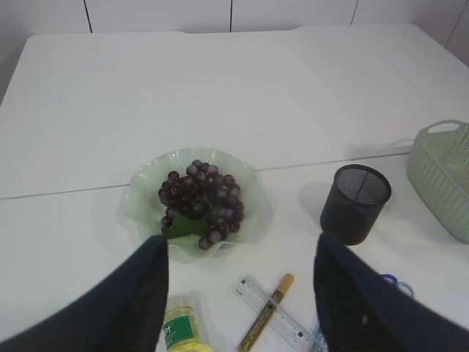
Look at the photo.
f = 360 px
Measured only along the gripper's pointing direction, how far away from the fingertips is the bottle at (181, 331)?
8.8 in
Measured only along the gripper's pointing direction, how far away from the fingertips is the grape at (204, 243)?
14.0 in
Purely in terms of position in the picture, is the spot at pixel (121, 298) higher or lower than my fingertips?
lower
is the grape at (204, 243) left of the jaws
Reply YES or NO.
YES
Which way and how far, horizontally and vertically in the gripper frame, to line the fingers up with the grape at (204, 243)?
2.0 in to the left / 9.1 in down
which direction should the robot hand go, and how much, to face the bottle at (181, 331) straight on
2.6 in to the left / 10.3 in down
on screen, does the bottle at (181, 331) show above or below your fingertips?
below
